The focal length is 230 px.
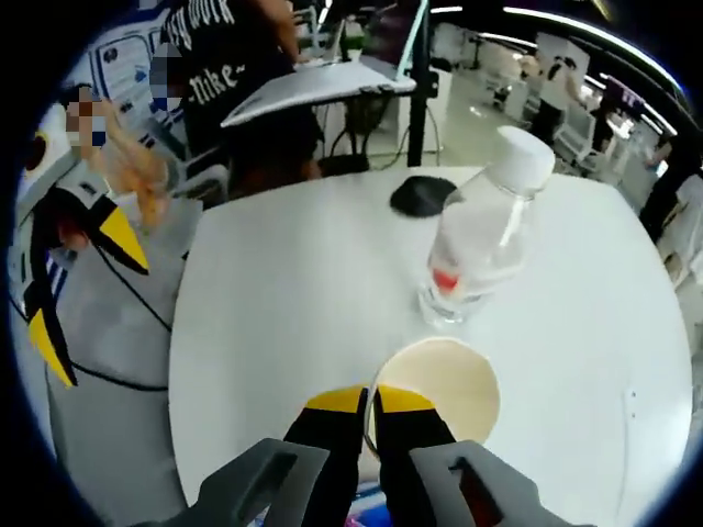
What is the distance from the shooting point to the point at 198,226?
30.8 cm

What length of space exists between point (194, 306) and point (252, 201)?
7.39 inches

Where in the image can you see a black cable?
(136, 293)

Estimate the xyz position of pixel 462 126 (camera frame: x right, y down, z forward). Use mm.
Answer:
(1090, -1607, 1995)

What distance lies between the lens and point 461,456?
4.5 centimetres

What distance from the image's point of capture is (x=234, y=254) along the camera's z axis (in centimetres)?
27.2

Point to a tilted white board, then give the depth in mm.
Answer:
(319, 81), 271 mm

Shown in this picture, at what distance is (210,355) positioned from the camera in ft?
0.653

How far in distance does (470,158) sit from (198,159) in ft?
6.283

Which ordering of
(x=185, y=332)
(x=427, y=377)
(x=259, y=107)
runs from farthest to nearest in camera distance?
(x=259, y=107)
(x=185, y=332)
(x=427, y=377)

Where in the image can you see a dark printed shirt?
(225, 55)

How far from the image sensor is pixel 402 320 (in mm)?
219

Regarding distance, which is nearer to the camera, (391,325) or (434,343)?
(434,343)

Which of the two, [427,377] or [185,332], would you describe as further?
[185,332]

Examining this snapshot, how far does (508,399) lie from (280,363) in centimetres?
22.2

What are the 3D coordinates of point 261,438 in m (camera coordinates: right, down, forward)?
(-0.092, 0.150, 0.157)

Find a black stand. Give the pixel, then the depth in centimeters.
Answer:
(417,103), 35.8 centimeters

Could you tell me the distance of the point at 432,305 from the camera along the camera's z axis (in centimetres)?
18.7

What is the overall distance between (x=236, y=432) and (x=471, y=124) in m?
2.996

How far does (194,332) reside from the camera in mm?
213

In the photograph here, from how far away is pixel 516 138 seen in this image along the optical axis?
7.4 cm
